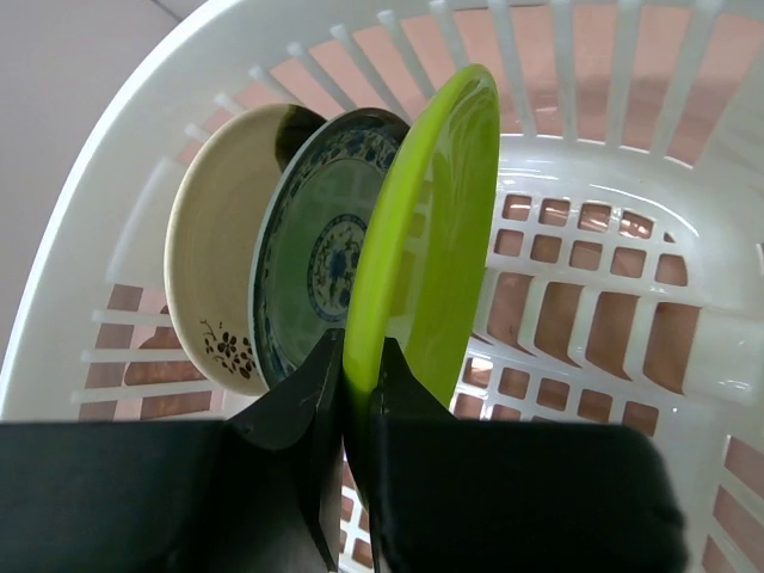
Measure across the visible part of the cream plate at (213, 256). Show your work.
Actual size ≈ 12.4 cm
Edge pixels: (203, 374), (258, 107)
Size in pixels = √((258 - 203)² + (374 - 107)²) = 273 px
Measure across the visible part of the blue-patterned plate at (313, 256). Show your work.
Actual size ≈ 11.6 cm
Edge pixels: (267, 382), (356, 111)
Size in pixels = √((356 - 267)² + (382 - 111)²) = 285 px
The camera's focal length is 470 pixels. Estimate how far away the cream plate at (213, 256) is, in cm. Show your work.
Depth = focal length · actual size / size in pixels = 470 · 12.4 / 273 = 21.3 cm
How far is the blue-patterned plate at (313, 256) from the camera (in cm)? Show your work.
Depth = focal length · actual size / size in pixels = 470 · 11.6 / 285 = 19.1 cm
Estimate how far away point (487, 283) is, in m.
0.240
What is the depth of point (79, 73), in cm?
36.6
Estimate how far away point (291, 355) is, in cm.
20.4
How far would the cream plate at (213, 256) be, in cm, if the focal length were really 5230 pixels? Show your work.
Depth = focal length · actual size / size in pixels = 5230 · 12.4 / 273 = 237.6 cm
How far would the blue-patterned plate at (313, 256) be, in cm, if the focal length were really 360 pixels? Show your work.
Depth = focal length · actual size / size in pixels = 360 · 11.6 / 285 = 14.7 cm
